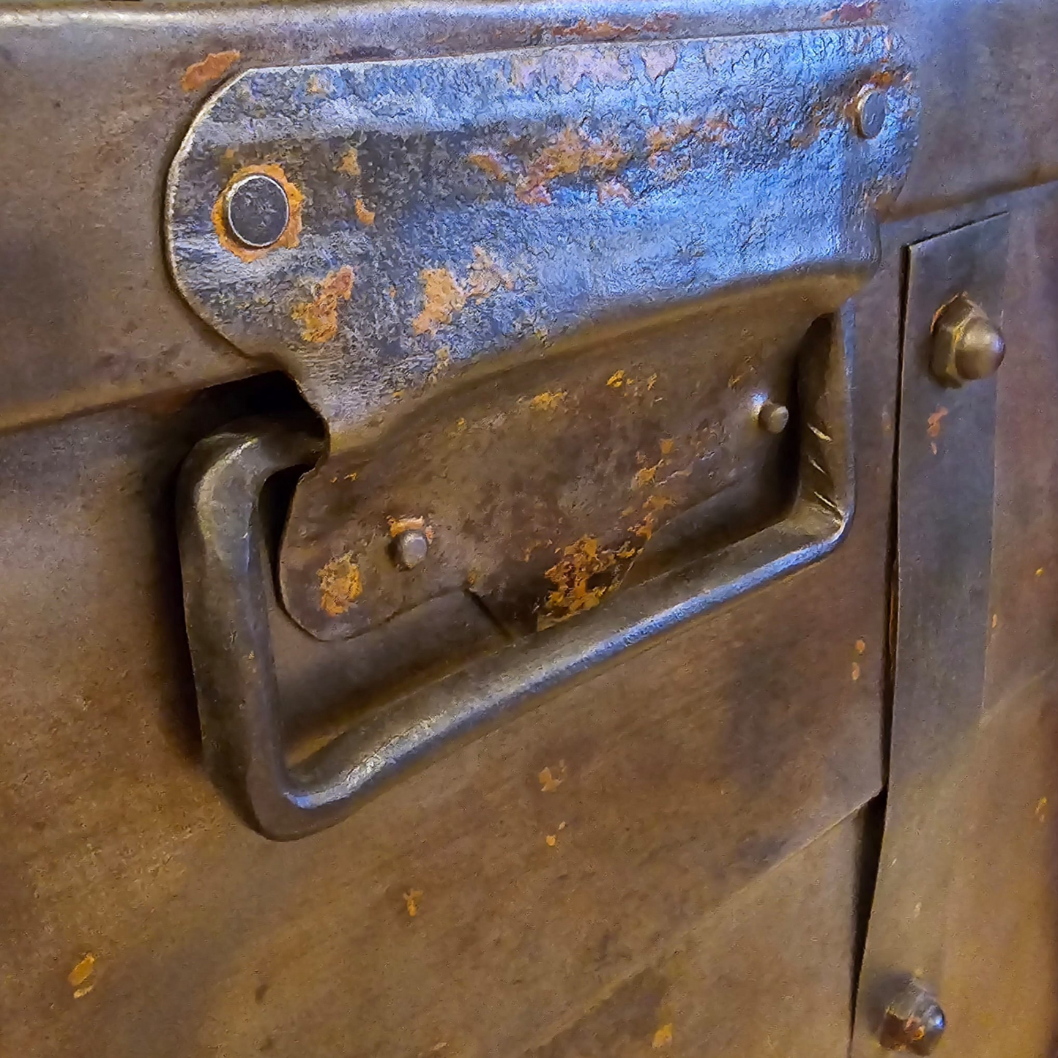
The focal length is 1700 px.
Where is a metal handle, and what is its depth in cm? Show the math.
Location: (487, 678)
Opposite edges: (201, 689), (851, 498)
Span in pixels = √((851 − 201)² + (689 − 498)²) = 677 px
Physical span ≈ 9.9 cm
Distance from the camera = focal length × physical span / span in pixels = 1700 × 9.9 / 677 = 24.9 cm
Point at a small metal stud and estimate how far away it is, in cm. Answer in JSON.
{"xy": [256, 211], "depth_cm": 21.5}
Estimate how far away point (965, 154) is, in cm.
31.6
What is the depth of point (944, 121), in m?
0.307
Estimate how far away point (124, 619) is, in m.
0.233
